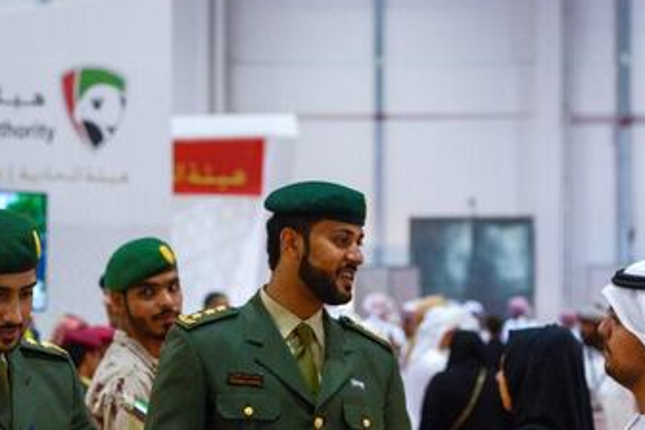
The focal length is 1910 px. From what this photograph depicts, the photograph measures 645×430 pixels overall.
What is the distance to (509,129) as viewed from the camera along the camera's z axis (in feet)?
67.7

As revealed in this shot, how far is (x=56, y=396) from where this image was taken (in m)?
3.49

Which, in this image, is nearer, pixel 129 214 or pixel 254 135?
pixel 129 214

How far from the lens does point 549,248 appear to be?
2018cm

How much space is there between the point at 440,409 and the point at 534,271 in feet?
39.7

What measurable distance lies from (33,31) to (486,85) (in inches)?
407

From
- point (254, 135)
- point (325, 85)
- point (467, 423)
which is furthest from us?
point (325, 85)

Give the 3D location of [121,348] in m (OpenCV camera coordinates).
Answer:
(-0.54, 0.36, 5.13)

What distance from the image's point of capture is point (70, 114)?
36.0 ft

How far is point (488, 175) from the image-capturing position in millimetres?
20600

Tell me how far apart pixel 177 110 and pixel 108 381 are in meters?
15.5

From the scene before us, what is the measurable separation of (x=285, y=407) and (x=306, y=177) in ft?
51.7

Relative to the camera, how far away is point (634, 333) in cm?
325

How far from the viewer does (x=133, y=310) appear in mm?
5167

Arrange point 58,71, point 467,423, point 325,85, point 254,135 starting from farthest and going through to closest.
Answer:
point 325,85
point 254,135
point 58,71
point 467,423

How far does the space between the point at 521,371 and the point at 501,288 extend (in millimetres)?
15064

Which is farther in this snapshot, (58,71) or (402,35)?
(402,35)

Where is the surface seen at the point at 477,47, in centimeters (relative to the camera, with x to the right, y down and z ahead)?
(164, -179, 2068)

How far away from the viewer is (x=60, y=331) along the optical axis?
8.40 metres

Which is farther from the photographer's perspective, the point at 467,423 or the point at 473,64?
the point at 473,64

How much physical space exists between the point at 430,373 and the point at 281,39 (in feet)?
33.5

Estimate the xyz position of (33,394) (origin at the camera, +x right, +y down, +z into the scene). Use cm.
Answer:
(-52, 32, 343)

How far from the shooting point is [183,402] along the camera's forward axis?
3740mm
